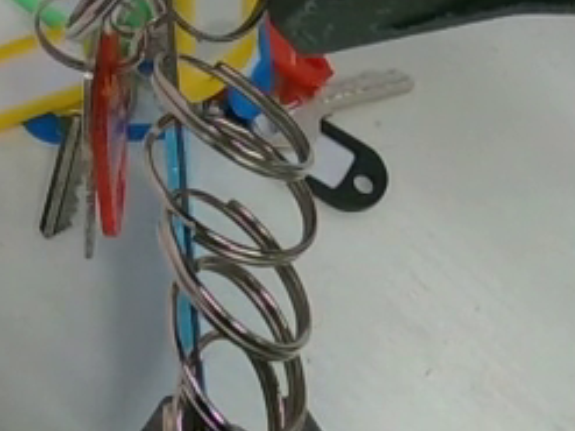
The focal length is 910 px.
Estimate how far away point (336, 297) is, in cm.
24.0
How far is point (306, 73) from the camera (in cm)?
25.3
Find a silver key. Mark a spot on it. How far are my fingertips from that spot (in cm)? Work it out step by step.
Where the fingertips would meet: at (232, 416), depth ≈ 14.9 cm
Silver key: at (59, 208), depth ≈ 23.4 cm
Ahead = object depth - fingertip depth = 23.4 - 14.9 = 8.5 cm
Right of the fingertips ≈ -4.6 cm
Down from the fingertips ≈ -4.2 cm
Distance = sqrt(ahead^2 + right^2 + down^2) = sqrt(8.5^2 + (-4.6)^2 + (-4.2)^2) = 10.5 cm
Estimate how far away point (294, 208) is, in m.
0.243
